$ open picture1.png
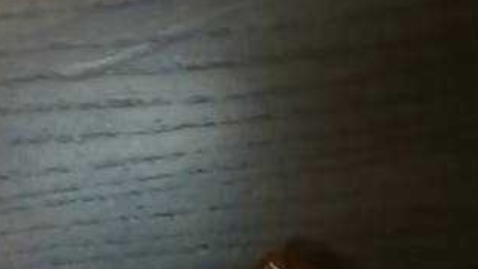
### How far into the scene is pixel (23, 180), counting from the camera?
0.10 metres.

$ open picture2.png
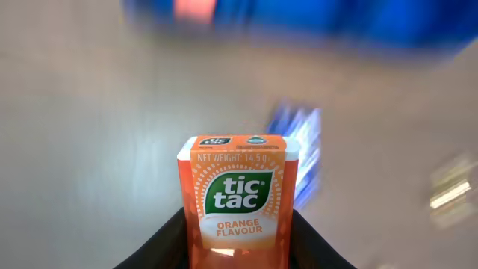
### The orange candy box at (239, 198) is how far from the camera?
0.07 metres.

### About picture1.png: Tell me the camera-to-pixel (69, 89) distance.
0.10 metres.

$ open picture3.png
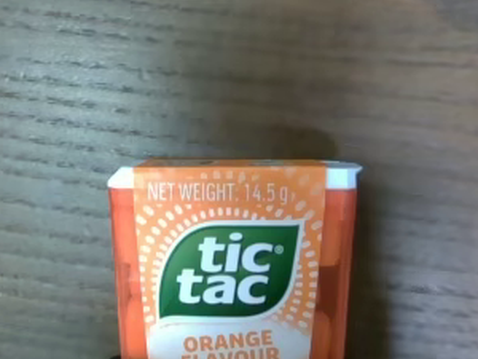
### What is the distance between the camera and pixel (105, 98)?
0.09 metres.

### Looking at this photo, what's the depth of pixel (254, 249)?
0.07 metres.

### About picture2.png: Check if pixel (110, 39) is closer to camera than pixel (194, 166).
No.

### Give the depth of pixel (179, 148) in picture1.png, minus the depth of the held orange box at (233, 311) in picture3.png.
0.02 metres.

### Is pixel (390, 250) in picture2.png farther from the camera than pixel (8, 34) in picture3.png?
Yes.

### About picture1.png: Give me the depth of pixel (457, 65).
0.09 metres.

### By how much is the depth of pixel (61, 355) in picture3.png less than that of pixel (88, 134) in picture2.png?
0.13 metres.

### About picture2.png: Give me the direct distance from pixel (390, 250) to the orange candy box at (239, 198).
0.26 metres.

